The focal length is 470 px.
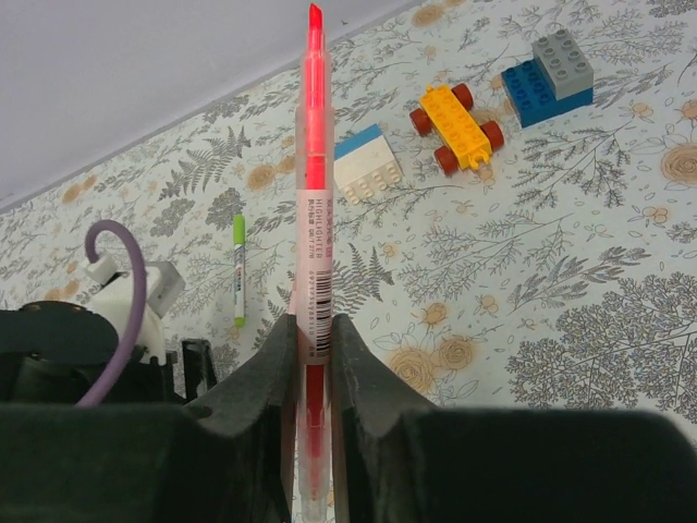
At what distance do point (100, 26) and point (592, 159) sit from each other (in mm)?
610

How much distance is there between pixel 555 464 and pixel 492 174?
0.45 meters

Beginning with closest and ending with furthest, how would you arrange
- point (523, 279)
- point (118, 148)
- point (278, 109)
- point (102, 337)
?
point (102, 337) → point (523, 279) → point (278, 109) → point (118, 148)

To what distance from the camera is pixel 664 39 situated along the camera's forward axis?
17.84 inches

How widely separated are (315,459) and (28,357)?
16.9cm

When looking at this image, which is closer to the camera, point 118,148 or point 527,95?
point 527,95

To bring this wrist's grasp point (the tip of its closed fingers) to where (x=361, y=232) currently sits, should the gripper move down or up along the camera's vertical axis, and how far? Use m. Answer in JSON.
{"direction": "up", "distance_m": 0.049}

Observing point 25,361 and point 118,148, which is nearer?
point 25,361

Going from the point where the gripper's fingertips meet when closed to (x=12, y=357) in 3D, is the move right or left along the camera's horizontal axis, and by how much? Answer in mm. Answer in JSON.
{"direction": "left", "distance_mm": 150}

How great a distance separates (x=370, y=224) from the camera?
19.12 inches

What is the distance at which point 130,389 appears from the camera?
300 mm

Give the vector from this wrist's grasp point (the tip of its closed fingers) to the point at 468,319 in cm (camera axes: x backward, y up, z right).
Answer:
(-25.3, -2.9, 11.1)

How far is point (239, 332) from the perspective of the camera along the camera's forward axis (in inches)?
19.17

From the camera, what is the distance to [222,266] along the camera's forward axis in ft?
1.77

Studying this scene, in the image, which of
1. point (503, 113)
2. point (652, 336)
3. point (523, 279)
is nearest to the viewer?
point (652, 336)

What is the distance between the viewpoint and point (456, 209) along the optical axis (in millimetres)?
455

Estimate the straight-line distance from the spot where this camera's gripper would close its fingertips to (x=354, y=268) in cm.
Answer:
32.1

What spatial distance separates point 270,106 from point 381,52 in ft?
0.53

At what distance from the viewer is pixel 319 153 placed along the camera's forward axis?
12.0cm

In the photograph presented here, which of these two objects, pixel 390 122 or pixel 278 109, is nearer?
pixel 390 122

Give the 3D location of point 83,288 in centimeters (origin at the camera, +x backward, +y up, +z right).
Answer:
(-62.3, -3.7, -36.6)

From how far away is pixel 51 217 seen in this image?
0.74 metres

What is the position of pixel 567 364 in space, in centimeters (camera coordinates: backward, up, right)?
(-35.8, -7.6, 16.2)

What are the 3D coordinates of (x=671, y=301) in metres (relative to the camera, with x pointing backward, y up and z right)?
(-0.352, -0.029, 0.232)

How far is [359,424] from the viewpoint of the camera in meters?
0.07

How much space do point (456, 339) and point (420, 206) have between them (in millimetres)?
142
